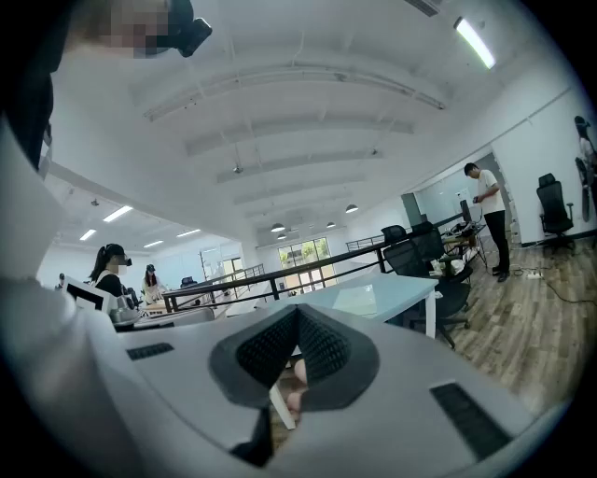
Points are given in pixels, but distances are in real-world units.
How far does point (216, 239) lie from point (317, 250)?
192.53 inches

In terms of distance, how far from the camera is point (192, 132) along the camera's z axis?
188.4 cm

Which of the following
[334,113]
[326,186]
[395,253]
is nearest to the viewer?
[395,253]

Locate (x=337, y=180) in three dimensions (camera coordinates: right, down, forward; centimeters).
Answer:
(158.8, -218.9, 542.1)

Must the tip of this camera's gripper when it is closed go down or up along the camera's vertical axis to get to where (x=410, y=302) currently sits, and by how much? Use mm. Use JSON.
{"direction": "down", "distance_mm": 338}

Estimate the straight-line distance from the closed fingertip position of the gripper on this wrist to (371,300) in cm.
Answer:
84.1

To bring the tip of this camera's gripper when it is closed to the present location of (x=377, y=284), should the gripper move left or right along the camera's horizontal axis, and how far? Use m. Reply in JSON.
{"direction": "right", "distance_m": 0.678}

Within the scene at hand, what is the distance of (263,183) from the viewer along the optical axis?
4.56 m

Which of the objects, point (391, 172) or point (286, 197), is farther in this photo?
point (286, 197)

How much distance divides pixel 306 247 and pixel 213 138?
6161mm

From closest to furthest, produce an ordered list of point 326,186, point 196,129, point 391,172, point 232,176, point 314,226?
1. point 196,129
2. point 232,176
3. point 391,172
4. point 326,186
5. point 314,226

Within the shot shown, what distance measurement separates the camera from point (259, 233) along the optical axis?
7.30 m

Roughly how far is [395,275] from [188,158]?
4.06m

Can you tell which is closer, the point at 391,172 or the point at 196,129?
the point at 196,129

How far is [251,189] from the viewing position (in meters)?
4.69

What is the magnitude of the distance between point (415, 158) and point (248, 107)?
4.55 m

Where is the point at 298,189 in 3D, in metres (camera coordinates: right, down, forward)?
(0.022, -1.744, 5.273)

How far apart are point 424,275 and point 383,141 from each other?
4158 mm

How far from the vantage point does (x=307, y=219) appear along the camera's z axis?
7.43 meters

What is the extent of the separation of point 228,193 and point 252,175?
1386 millimetres

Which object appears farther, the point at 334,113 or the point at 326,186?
the point at 326,186

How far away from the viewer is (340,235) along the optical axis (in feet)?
24.92

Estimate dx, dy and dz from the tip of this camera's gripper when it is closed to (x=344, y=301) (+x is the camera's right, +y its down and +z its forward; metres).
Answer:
(0.302, 0.375, 0.714)

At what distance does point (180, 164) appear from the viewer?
2331 millimetres

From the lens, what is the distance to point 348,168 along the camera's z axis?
15.698 feet

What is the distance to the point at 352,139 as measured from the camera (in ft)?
10.84

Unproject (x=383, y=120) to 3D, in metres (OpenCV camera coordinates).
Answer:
(2.122, -2.812, 2.587)
